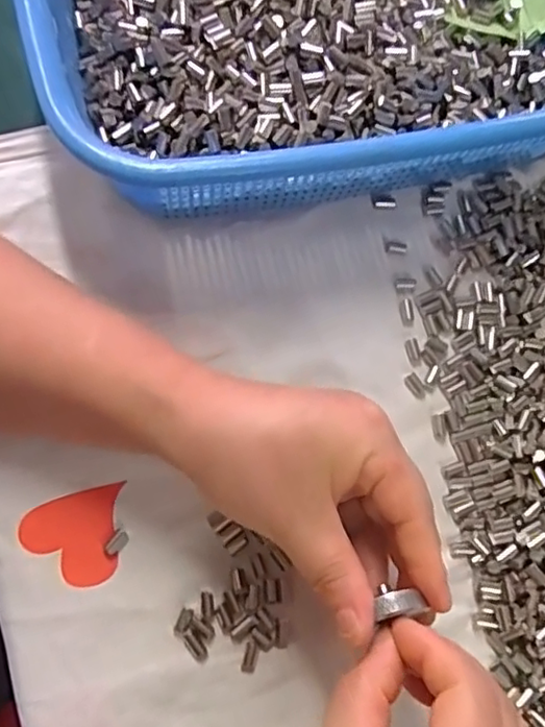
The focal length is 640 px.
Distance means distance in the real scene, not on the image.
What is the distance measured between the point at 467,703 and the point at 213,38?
30.7cm

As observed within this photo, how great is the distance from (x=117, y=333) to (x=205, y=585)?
0.119m

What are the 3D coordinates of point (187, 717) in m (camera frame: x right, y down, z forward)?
(-0.036, 0.152, 0.268)

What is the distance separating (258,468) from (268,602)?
3.32 inches

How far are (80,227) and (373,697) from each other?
25.0 cm

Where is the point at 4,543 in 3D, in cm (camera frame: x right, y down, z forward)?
(-11.8, 8.1, 28.4)

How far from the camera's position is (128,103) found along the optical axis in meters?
0.316

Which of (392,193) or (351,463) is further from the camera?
(392,193)

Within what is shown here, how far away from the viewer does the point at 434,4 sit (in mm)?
347

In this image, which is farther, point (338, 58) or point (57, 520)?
point (338, 58)

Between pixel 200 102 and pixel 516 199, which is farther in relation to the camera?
pixel 516 199

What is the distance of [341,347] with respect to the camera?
31.9cm

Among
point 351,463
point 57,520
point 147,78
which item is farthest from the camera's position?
point 147,78

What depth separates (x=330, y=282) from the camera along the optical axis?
0.329 m

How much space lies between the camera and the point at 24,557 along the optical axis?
0.283 meters

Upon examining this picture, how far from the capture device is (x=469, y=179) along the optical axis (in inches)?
13.82

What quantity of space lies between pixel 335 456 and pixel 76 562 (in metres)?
0.132

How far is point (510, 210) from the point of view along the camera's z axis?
343 mm

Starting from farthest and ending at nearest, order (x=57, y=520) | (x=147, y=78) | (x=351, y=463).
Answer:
(x=147, y=78) → (x=57, y=520) → (x=351, y=463)

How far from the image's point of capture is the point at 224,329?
1.030 ft

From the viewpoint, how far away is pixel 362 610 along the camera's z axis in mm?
225

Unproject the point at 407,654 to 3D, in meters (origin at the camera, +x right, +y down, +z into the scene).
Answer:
(0.047, 0.102, 0.217)

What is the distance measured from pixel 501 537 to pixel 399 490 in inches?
3.60
